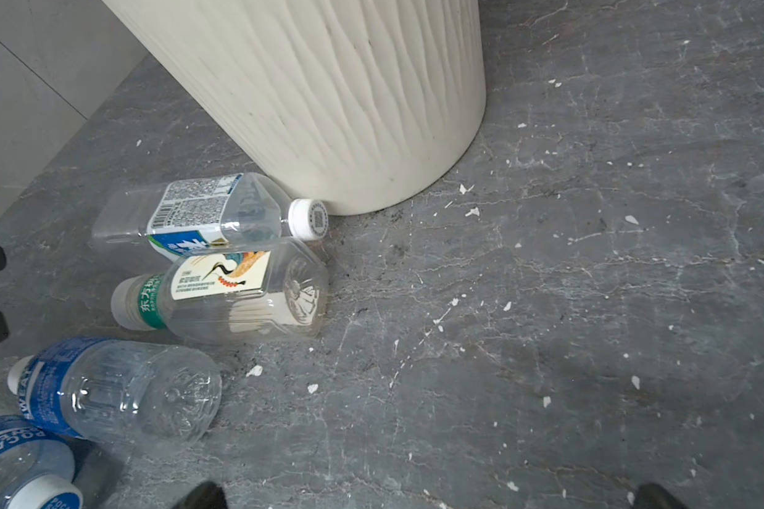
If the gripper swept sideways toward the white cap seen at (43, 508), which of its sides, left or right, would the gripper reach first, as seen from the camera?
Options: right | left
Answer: right
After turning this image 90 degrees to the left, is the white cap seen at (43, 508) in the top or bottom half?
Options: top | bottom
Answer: bottom
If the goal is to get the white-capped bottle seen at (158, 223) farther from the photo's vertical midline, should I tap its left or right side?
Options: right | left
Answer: right
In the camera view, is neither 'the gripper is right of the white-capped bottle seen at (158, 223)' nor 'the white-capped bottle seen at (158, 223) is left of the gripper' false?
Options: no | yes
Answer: yes
